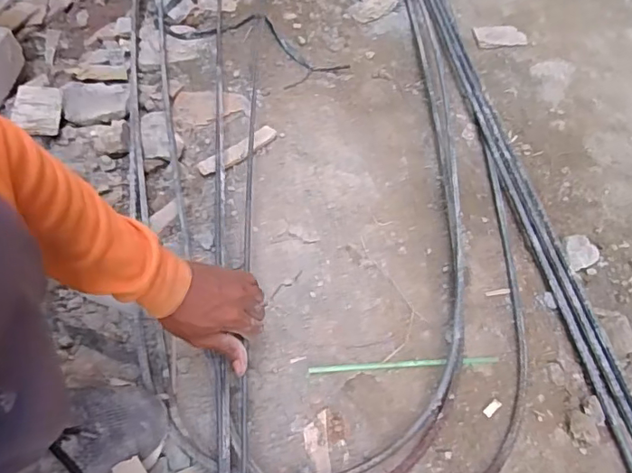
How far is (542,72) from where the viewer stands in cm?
97.0

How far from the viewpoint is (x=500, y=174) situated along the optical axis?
2.667 feet

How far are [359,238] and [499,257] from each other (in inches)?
7.99

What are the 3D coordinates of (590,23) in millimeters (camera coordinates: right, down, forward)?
(601, -467, 1088)

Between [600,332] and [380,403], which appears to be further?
[600,332]

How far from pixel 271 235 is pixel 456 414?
34.4 cm

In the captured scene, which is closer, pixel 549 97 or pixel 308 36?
pixel 549 97

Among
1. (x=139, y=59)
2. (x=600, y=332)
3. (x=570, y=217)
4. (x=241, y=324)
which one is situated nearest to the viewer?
(x=241, y=324)

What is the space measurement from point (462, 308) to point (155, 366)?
382mm

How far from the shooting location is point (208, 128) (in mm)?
897

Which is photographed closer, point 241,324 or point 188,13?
point 241,324

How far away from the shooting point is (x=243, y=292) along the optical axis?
540 millimetres

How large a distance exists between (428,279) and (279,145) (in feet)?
1.146

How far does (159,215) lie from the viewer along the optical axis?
2.478 feet

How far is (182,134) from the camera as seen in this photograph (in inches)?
35.20

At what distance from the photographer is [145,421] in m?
0.533

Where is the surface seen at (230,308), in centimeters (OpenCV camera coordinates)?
(-8.8, 7.4, 52.3)

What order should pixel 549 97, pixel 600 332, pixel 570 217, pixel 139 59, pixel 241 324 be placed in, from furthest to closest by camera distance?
pixel 139 59 → pixel 549 97 → pixel 570 217 → pixel 600 332 → pixel 241 324

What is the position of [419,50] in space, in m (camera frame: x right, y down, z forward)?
(0.216, -0.387, 1.040)

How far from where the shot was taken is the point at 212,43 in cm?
107.9

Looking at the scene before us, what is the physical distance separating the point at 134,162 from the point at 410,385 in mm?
550

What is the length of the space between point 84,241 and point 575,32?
3.549ft

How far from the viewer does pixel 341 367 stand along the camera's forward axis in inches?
23.80
